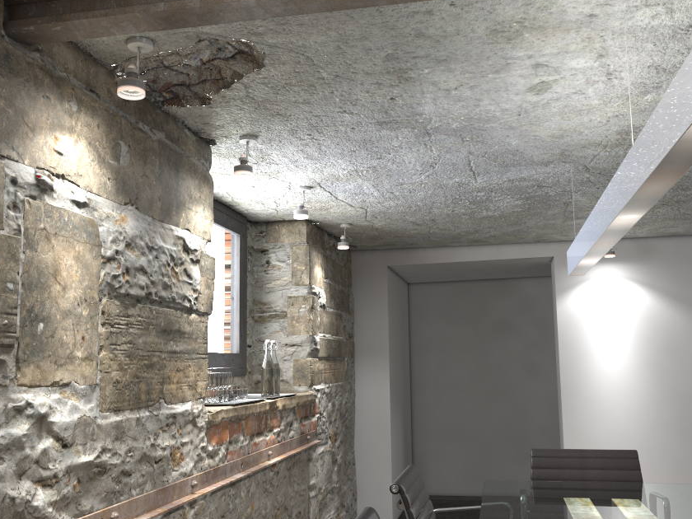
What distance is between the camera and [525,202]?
13.8 ft

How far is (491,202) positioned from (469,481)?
3.56 metres

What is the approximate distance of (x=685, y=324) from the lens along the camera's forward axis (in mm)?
5344

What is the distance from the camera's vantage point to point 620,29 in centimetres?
203

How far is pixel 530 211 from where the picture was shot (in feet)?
14.7

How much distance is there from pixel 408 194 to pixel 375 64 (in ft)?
5.74

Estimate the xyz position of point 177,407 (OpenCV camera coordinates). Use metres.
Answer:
(-0.60, 0.53, 2.60)

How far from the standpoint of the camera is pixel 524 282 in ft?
22.8

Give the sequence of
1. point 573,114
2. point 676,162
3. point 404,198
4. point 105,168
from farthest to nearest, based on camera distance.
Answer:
1. point 404,198
2. point 573,114
3. point 105,168
4. point 676,162

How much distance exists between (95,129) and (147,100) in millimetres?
384

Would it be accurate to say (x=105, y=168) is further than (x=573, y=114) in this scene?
No

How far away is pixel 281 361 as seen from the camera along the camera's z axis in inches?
178

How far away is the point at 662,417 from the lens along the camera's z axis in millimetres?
5293

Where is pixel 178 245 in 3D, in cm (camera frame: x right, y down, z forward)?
(-61, -5, 264)

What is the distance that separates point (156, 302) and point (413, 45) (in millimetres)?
1186

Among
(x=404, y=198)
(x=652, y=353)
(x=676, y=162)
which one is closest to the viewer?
(x=676, y=162)

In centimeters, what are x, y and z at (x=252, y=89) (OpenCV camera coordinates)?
(-31, -56, 243)

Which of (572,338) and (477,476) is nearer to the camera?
(572,338)

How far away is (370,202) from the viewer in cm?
416

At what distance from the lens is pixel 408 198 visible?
409 centimetres

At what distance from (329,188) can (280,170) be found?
0.43 metres

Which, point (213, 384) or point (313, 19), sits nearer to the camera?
point (313, 19)

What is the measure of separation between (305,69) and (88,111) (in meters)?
0.66
